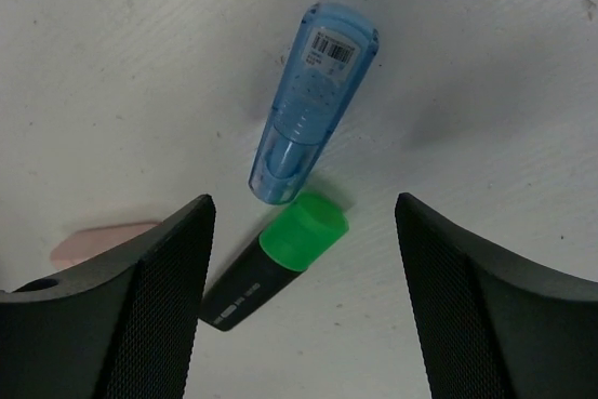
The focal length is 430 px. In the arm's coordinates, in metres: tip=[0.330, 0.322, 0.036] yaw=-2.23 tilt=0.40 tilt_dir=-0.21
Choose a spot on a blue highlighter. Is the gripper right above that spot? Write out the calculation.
Blue highlighter: at (334, 50)
Going straight down, the gripper lands at: (316, 166)
Gap right in the picture ≈ 0.007 m
Gap up in the picture ≈ 0.048 m
Picture right, in the arm's axes = (cos(yaw), sin(yaw)) = (cos(-2.23), sin(-2.23)) = (-0.612, -0.790)
Picture up, in the arm's axes = (-sin(yaw), cos(yaw)) = (0.790, -0.612)
Move = gap right × picture right + gap up × picture up = 0.007 × (-0.612, -0.790) + 0.048 × (0.790, -0.612) = (0.034, -0.035) m
Goal = tip + move = (0.330, 0.322) + (0.034, -0.035) = (0.364, 0.287) m
Distance to move = √(0.034² + (-0.035)²) = 0.049 m
Lined up (within 0.02 m)? 0.049 ≥ 0.02, so no
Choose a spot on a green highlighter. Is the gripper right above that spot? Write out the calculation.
Green highlighter: at (313, 223)
Going straight down, the gripper lands at: (316, 166)
Gap right in the picture ≈ 0.001 m
Gap up in the picture ≈ -0.024 m
Picture right, in the arm's axes = (cos(yaw), sin(yaw)) = (cos(-2.23), sin(-2.23)) = (-0.612, -0.790)
Picture up, in the arm's axes = (-sin(yaw), cos(yaw)) = (0.790, -0.612)
Move = gap right × picture right + gap up × picture up = 0.001 × (-0.612, -0.790) + (-0.024) × (0.790, -0.612) = (-0.020, 0.014) m
Goal = tip + move = (0.330, 0.322) + (-0.020, 0.014) = (0.310, 0.336) m
Distance to move = √((-0.020)² + 0.014²) = 0.024 m
Lined up (within 0.02 m)? 0.024 ≥ 0.02, so no
